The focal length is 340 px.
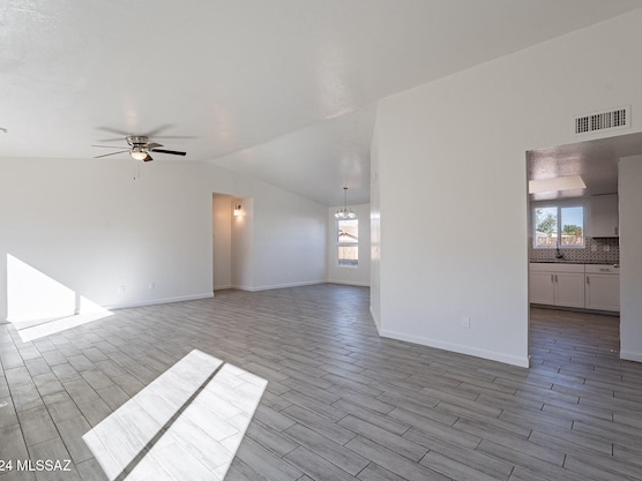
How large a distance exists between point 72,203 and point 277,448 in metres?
6.23

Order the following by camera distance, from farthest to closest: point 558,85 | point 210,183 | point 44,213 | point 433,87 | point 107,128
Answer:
1. point 210,183
2. point 44,213
3. point 107,128
4. point 433,87
5. point 558,85

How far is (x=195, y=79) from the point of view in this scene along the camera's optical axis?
343 cm

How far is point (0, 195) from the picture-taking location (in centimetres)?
569

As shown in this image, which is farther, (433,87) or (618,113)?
(433,87)

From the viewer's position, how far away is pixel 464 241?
358cm

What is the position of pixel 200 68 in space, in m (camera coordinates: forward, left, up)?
(3.23, 1.12, 1.62)

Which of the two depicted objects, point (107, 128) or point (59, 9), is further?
point (107, 128)

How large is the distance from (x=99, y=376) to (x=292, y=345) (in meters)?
1.93

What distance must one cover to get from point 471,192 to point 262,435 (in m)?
2.99

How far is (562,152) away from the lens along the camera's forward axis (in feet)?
10.3

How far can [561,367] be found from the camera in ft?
10.4

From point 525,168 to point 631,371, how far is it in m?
2.16

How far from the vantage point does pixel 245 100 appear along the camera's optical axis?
4064mm

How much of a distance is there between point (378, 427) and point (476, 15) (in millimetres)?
3121

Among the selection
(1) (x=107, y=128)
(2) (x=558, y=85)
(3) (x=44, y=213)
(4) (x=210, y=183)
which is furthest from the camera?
(4) (x=210, y=183)

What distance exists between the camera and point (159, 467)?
6.25 feet

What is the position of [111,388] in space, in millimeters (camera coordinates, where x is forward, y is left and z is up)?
(3021, 1808, -1283)

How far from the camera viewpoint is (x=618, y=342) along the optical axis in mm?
3890

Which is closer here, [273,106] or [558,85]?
[558,85]

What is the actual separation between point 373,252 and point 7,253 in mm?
5899

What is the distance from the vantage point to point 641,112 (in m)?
2.54

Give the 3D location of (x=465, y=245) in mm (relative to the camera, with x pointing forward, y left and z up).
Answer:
(3570, -1586, -50)
